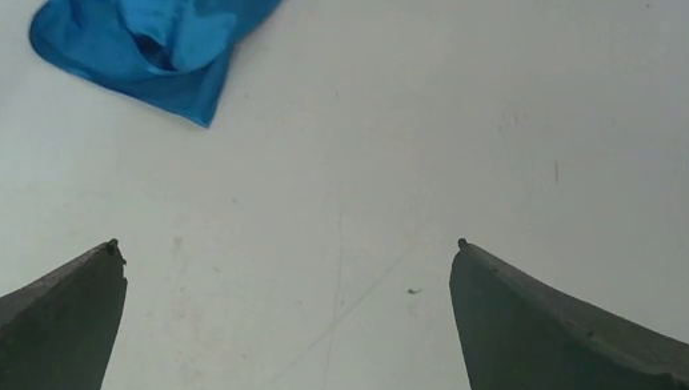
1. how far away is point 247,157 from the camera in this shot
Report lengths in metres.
0.609 m
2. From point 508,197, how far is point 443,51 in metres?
0.193 m
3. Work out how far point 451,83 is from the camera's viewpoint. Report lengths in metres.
0.628 m
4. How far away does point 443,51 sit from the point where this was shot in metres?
0.650 m
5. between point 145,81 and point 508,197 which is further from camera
point 145,81
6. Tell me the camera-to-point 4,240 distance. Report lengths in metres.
0.592 m
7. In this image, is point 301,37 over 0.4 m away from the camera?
yes
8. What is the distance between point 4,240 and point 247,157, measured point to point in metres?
0.280 m
